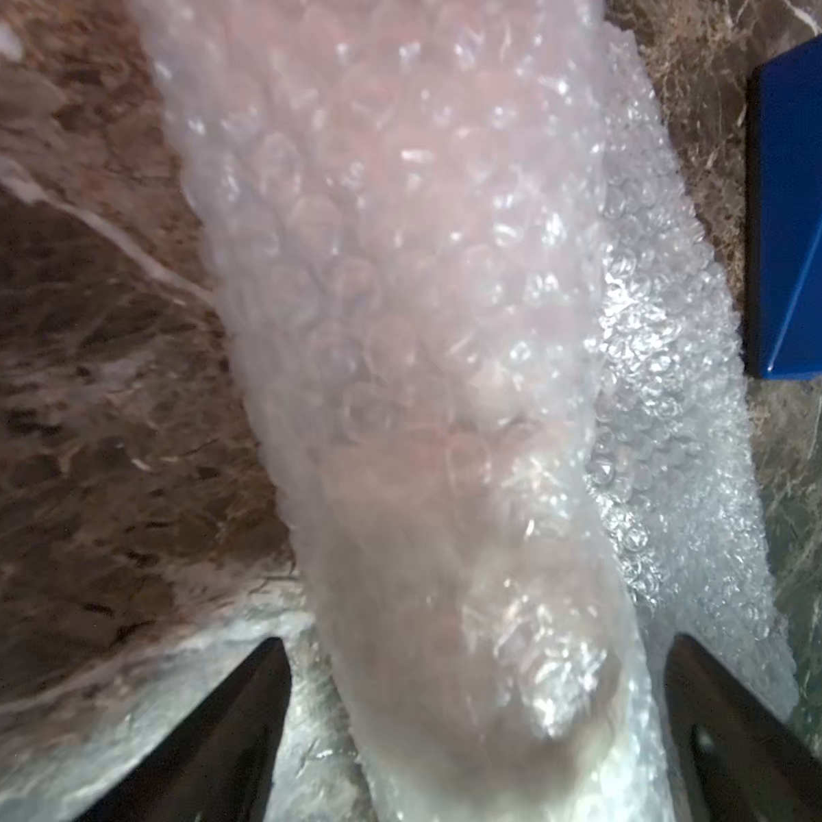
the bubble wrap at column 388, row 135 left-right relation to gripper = left
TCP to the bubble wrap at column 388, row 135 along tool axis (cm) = 2.6
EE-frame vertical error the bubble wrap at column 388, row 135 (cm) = up 9.0
